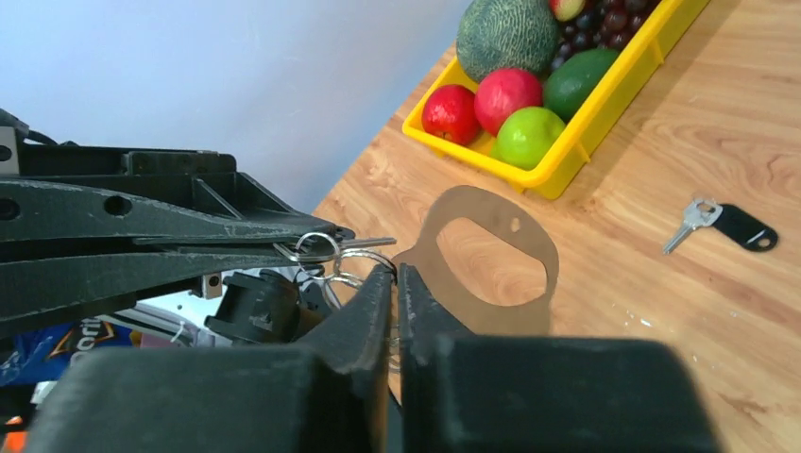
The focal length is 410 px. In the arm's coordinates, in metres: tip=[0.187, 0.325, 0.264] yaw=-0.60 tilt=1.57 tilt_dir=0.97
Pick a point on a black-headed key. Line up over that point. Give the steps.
Black-headed key: at (725, 224)
Going straight down, the gripper lands at: (595, 416)
Gap right in the picture ≈ 0.134 m
Gap up in the picture ≈ 0.114 m
Picture right, in the arm's axes = (cos(yaw), sin(yaw)) = (cos(-0.60), sin(-0.60)) = (0.825, -0.565)
Picture up, in the arm's axes = (-sin(yaw), cos(yaw)) = (0.565, 0.825)
Move = gap right × picture right + gap up × picture up = 0.134 × (0.825, -0.565) + 0.114 × (0.565, 0.825) = (0.175, 0.018) m
Goal = tip + move = (0.187, 0.325) + (0.175, 0.018) = (0.362, 0.343) m
Distance to move = √(0.175² + 0.018²) = 0.176 m
Lined up before the move (within 0.02 m)? 0.176 ≥ 0.02, so no
